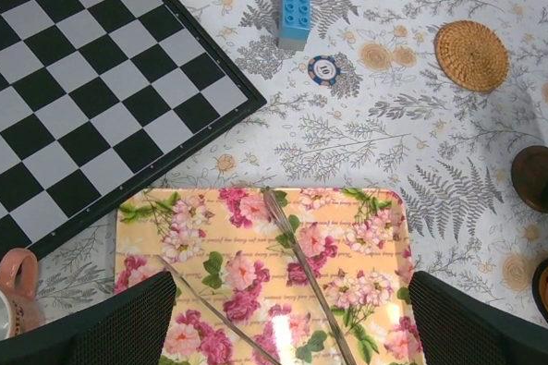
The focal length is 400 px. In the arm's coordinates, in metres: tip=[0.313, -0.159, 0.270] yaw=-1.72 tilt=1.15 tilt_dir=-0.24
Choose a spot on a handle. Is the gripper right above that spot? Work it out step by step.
Handle: at (18, 261)
Where the gripper would land: (242, 312)
Offset right in the image: about -0.178 m
Offset up in the image: about 0.032 m
Image right, in the arm's axes = (cos(yaw), sin(yaw)) = (cos(-1.72), sin(-1.72)) = (-0.149, -0.989)
Image up, in the arm's axes = (-sin(yaw), cos(yaw)) = (0.989, -0.149)
Move = offset right * image right + offset up * image up = -0.178 * (-0.149, -0.989) + 0.032 * (0.989, -0.149) = (0.058, 0.171) m
Goal = tip + move = (0.313, -0.159) + (0.058, 0.171) = (0.371, 0.012) m
Distance to move = sqrt(0.058^2 + 0.171^2) = 0.181 m
Lined up (within 0.02 m)? 0.181 >= 0.02, so no
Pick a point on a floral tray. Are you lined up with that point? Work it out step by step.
Floral tray: at (206, 228)
Where the gripper would land: (242, 312)
Offset right in the image: about -0.040 m
Offset up in the image: about 0.082 m
Image right, in the arm's axes = (cos(yaw), sin(yaw)) = (cos(-1.72), sin(-1.72)) = (-0.149, -0.989)
Image up, in the arm's axes = (-sin(yaw), cos(yaw)) = (0.989, -0.149)
Move = offset right * image right + offset up * image up = -0.040 * (-0.149, -0.989) + 0.082 * (0.989, -0.149) = (0.087, 0.027) m
Goal = tip + move = (0.313, -0.159) + (0.087, 0.027) = (0.400, -0.132) m
Distance to move = sqrt(0.087^2 + 0.027^2) = 0.091 m
Lined up (within 0.02 m)? 0.091 >= 0.02, so no
